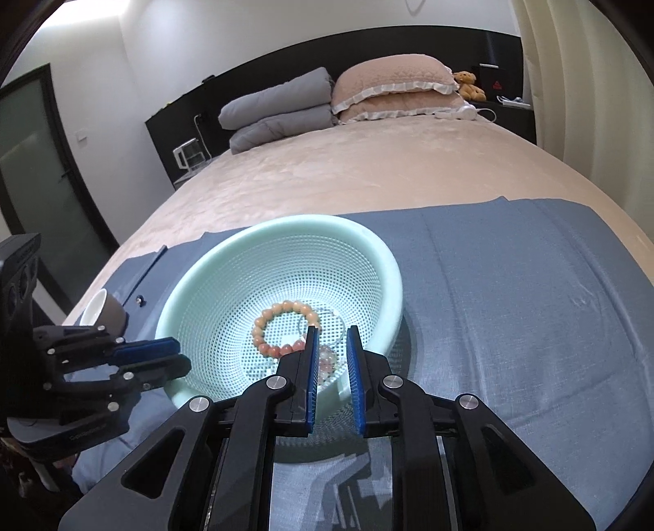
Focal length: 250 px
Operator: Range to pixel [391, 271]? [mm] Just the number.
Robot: 171
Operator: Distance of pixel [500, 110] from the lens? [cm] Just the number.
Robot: 92.6
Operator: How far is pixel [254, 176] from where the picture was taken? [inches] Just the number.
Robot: 27.5
